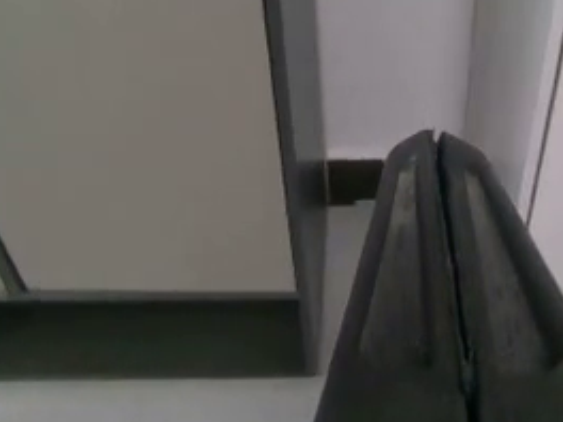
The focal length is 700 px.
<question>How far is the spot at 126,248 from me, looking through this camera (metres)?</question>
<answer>0.466 m</answer>
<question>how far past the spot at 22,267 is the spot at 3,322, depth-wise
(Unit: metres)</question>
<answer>0.099 m</answer>
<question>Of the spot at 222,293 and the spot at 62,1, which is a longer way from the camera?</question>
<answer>The spot at 222,293</answer>
